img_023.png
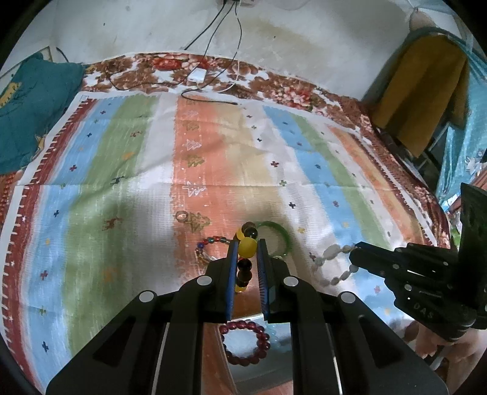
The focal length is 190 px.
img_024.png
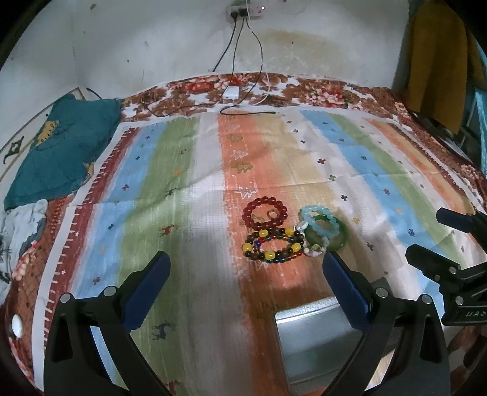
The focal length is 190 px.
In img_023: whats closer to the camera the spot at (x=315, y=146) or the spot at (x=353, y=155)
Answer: The spot at (x=315, y=146) is the nearer one.
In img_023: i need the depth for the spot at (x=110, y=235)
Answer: 222mm, roughly.
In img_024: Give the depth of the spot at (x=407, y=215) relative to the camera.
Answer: The spot at (x=407, y=215) sits about 307mm away.
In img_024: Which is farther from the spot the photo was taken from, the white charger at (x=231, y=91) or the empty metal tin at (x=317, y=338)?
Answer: Farther: the white charger
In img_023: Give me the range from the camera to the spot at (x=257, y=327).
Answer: The depth is 212mm.
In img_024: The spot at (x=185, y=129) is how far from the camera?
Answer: Roughly 539mm from the viewpoint.
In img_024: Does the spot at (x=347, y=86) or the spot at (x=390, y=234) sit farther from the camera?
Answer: It would be the spot at (x=347, y=86).
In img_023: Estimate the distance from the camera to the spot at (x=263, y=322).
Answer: That's 220mm.
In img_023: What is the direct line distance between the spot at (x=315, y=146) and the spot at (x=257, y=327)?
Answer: 566mm or so.
